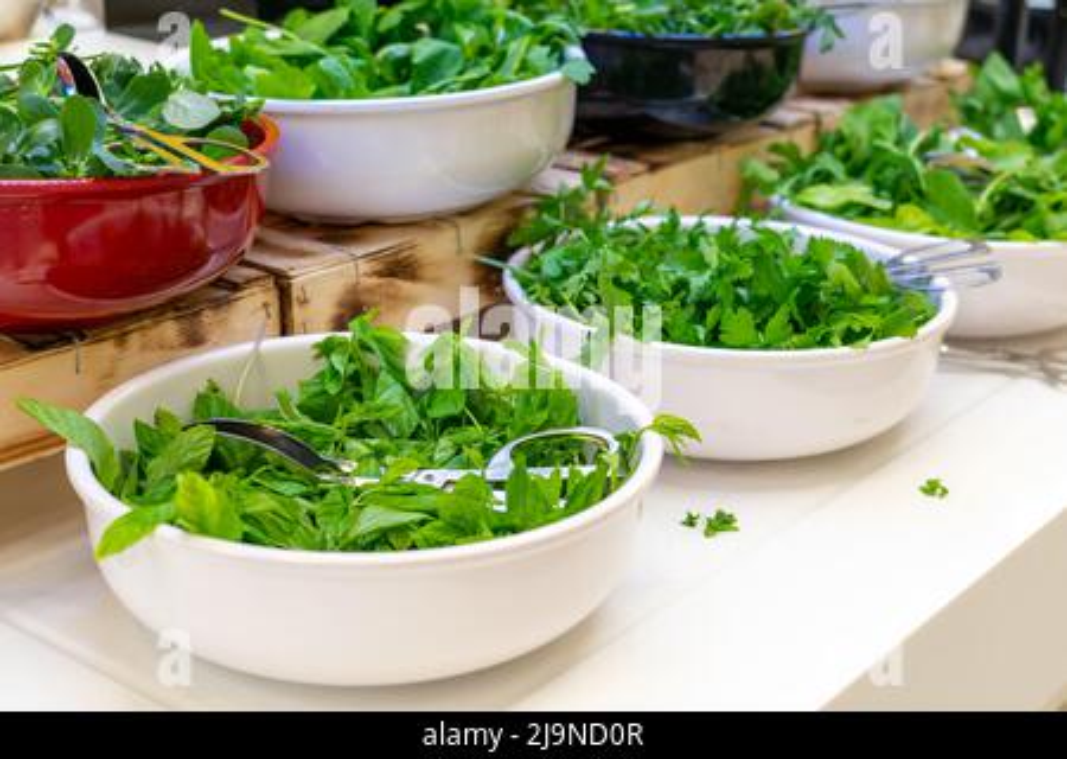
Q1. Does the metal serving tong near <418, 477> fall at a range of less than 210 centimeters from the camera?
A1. Yes

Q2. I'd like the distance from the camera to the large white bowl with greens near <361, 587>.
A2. 116.7 centimeters

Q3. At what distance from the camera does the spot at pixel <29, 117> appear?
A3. 128.7 centimeters

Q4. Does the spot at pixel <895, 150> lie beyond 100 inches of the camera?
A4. No

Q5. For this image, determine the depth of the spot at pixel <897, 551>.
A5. 141.4 centimeters

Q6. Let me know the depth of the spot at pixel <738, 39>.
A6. 169.9 centimeters

